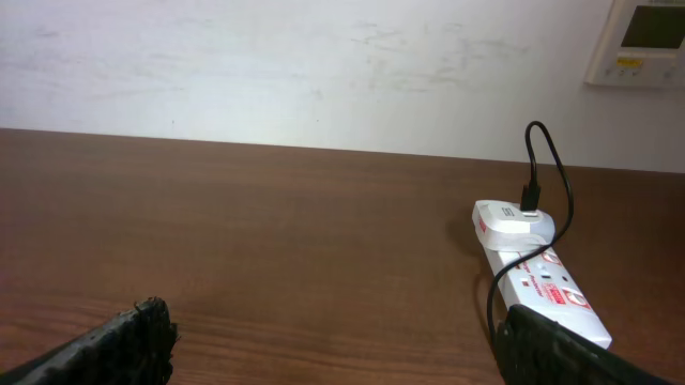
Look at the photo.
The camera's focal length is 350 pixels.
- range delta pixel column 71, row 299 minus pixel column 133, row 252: -59 millimetres
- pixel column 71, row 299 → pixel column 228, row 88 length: 393 millimetres
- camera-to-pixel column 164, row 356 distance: 91 millimetres
